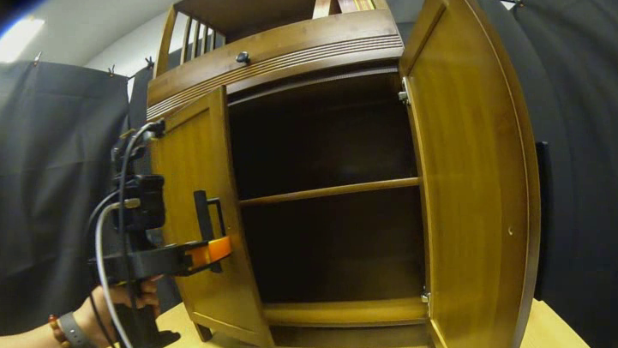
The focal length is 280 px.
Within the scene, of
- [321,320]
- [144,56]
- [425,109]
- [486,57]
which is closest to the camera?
[486,57]

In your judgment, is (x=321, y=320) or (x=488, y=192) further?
(x=321, y=320)

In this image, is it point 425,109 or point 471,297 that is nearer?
point 471,297

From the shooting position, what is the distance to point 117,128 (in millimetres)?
1209

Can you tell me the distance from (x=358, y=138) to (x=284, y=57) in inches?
16.14

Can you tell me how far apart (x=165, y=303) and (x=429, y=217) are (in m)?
1.330

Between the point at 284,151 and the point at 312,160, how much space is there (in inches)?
4.03

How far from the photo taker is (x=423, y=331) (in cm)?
48.6

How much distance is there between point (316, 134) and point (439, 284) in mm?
643

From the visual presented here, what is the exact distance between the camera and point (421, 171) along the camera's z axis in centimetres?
39.9

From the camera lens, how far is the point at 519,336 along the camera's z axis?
0.387ft

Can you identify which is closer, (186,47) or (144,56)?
(186,47)

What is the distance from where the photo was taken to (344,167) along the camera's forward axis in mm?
839

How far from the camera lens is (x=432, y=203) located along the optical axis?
1.179 feet

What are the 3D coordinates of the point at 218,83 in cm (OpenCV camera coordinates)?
(-19.2, -22.8, 54.1)

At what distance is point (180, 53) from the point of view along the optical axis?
3.987 ft

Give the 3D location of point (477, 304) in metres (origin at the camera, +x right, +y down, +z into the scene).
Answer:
(0.162, 0.133, 0.197)

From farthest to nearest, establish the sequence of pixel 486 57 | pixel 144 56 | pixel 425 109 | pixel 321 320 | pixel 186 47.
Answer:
1. pixel 144 56
2. pixel 186 47
3. pixel 321 320
4. pixel 425 109
5. pixel 486 57

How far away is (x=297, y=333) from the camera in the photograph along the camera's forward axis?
59.3cm

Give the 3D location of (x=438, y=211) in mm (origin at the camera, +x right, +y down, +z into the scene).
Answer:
(172, 50, 334)

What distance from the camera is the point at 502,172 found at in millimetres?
162

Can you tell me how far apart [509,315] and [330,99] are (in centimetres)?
58.9

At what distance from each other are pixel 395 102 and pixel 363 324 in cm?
61.0
